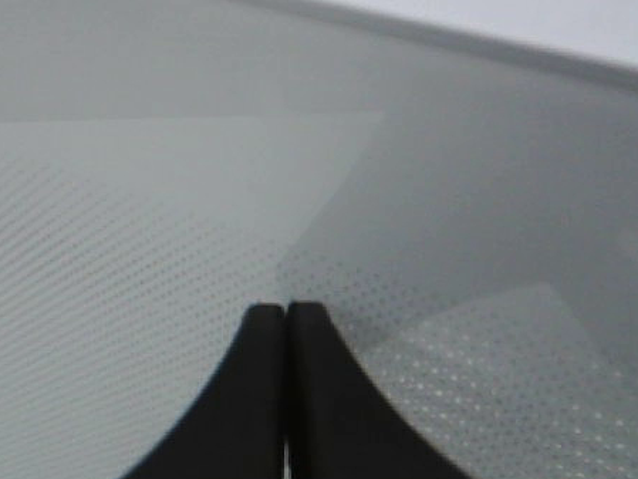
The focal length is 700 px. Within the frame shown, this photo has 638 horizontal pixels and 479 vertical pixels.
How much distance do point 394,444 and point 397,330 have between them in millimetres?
42

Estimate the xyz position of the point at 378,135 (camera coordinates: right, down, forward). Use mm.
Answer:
(9, -15, 104)

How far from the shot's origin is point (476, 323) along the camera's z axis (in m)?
0.115

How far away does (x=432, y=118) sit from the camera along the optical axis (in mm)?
100

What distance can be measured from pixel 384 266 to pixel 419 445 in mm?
40

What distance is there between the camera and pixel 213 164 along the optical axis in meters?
0.117

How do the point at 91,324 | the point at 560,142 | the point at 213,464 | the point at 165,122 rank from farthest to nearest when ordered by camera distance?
the point at 91,324, the point at 165,122, the point at 560,142, the point at 213,464

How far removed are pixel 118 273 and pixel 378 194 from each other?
58mm

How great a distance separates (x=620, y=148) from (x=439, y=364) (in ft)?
0.154

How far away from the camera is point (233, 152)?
0.114m

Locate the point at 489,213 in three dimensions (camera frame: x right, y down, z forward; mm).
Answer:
(25, -4, 104)

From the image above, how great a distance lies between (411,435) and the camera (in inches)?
3.18

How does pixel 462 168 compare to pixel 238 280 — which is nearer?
pixel 462 168

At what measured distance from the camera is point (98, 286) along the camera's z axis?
141 mm

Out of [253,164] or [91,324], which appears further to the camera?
[91,324]

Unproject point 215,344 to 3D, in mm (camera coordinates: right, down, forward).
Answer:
(-20, 20, 138)

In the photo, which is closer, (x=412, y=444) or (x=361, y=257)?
(x=412, y=444)

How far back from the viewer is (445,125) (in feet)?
0.328

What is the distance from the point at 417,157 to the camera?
0.104m

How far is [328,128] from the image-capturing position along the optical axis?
0.106 m

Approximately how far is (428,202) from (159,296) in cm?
5.9

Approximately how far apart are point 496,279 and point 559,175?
0.77 inches

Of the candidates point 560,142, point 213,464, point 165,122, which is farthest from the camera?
point 165,122
